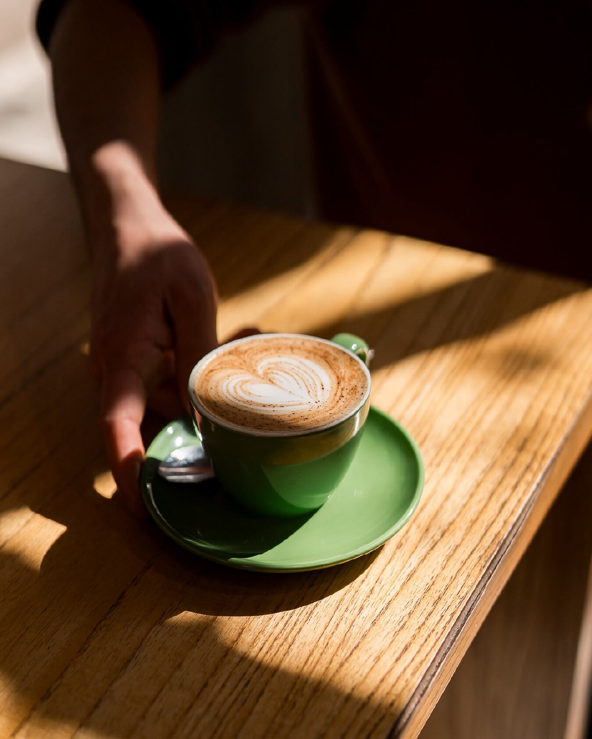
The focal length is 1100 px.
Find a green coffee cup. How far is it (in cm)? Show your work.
Pixel: (282, 454)
Opposite edges: (215, 475), (365, 420)
Span in the image = √((365 - 215)² + (475 - 420)²) = 160 px
Actual span ≈ 8.3 cm
Distance = focal length · actual span / span in the image = 1100 · 8.3 / 160 = 57.1 cm
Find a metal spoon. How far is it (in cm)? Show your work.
Pixel: (186, 465)
Opposite edges: (158, 467), (208, 464)
Span in the image = √((208 - 158)² + (467 - 464)²) = 50 px
Actual span ≈ 2.8 cm
Distance = focal length · actual span / span in the image = 1100 · 2.8 / 50 = 61.6 cm
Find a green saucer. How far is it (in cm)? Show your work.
Pixel: (300, 535)
Opposite edges: (154, 518), (420, 493)
Span in the image = √((420 - 154)² + (518 - 493)²) = 267 px
Actual span ≈ 14.4 cm
Distance = focal length · actual span / span in the image = 1100 · 14.4 / 267 = 59.3 cm
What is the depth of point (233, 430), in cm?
56.5
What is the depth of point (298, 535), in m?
0.582
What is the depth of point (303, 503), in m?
0.586
